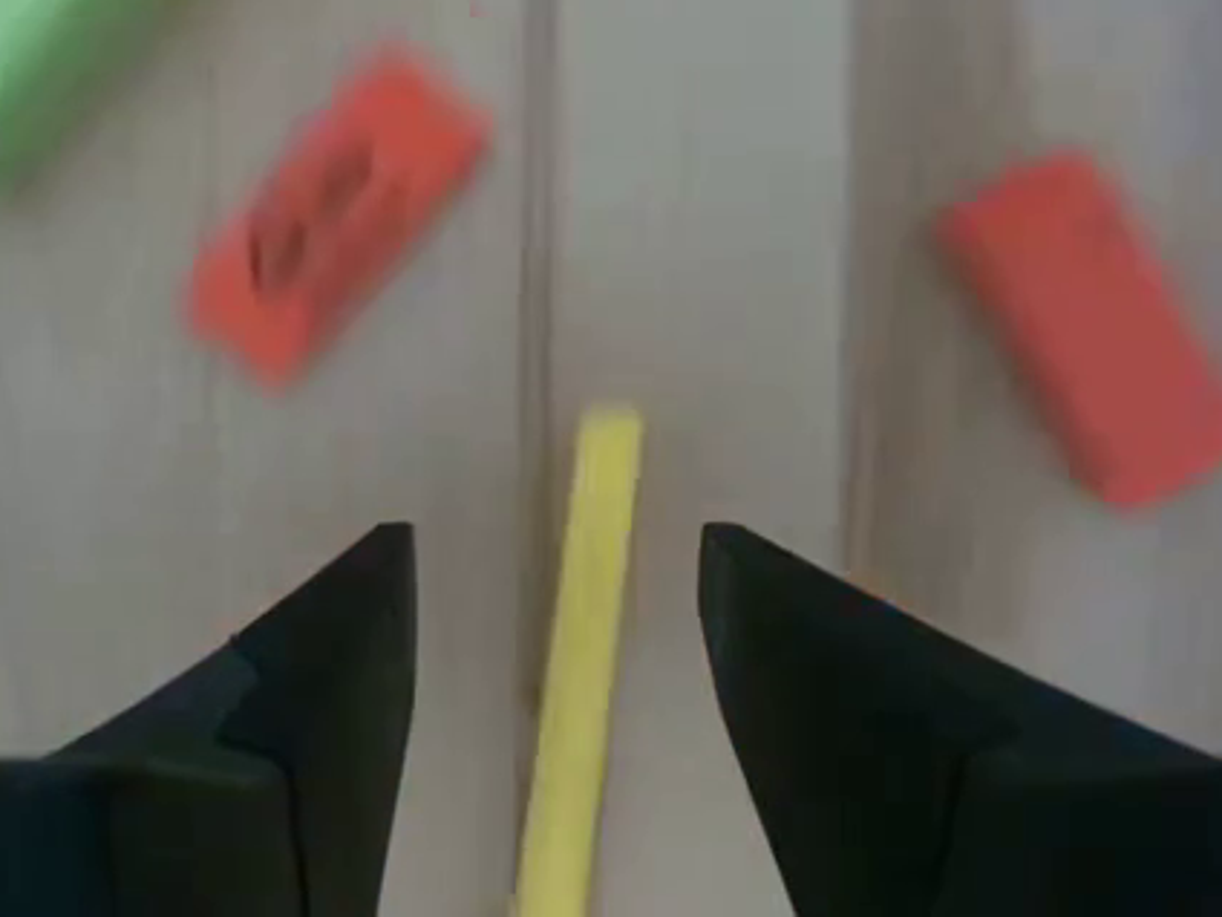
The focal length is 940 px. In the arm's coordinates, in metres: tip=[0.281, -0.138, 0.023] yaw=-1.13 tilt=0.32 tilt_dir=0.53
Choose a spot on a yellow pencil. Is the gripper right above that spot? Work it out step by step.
Yellow pencil: at (595, 557)
Where the gripper would land: (553, 534)
Offset right in the image: about 0.006 m
Offset up in the image: about -0.003 m
Image right, in the arm's axes = (cos(yaw), sin(yaw)) = (cos(-1.13), sin(-1.13)) = (0.427, -0.904)
Image up, in the arm's axes = (-sin(yaw), cos(yaw)) = (0.904, 0.427)
Move = offset right * image right + offset up * image up = 0.006 * (0.427, -0.904) + (-0.003) * (0.904, 0.427) = (0.000, -0.007) m
Goal = tip + move = (0.281, -0.138) + (0.000, -0.007) = (0.281, -0.145) m
Length of the move = sqrt(0.000^2 + (-0.007)^2) = 0.007 m
Lined up (within 0.02 m)? 0.007 < 0.02, so yes
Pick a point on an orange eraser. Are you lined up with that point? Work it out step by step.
Orange eraser: at (1067, 281)
Where the gripper would land: (553, 534)
Offset right in the image: about 0.071 m
Offset up in the image: about 0.036 m
Image right, in the arm's axes = (cos(yaw), sin(yaw)) = (cos(-1.13), sin(-1.13)) = (0.427, -0.904)
Image up, in the arm's axes = (-sin(yaw), cos(yaw)) = (0.904, 0.427)
Move = offset right * image right + offset up * image up = 0.071 * (0.427, -0.904) + 0.036 * (0.904, 0.427) = (0.063, -0.049) m
Goal = tip + move = (0.281, -0.138) + (0.063, -0.049) = (0.344, -0.187) m
Length of the move = sqrt(0.063^2 + (-0.049)^2) = 0.080 m
Lined up (within 0.02 m)? 0.080 >= 0.02, so no
